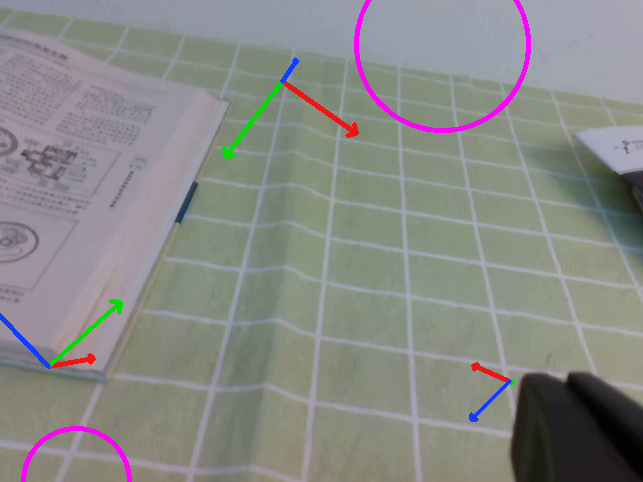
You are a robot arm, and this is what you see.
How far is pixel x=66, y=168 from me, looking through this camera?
37.8 centimeters or so.

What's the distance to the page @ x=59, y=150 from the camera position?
Around 38.9 centimeters.

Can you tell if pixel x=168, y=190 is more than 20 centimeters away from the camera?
Yes

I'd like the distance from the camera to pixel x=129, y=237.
About 35.0 centimeters from the camera.

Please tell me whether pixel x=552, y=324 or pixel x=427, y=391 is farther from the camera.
pixel x=552, y=324

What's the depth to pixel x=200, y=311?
Around 33.0 centimeters.

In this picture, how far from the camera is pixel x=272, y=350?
Pixel x=272, y=350 sits about 31.4 centimeters away.

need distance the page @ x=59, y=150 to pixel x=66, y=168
They're about 1.9 centimeters apart.

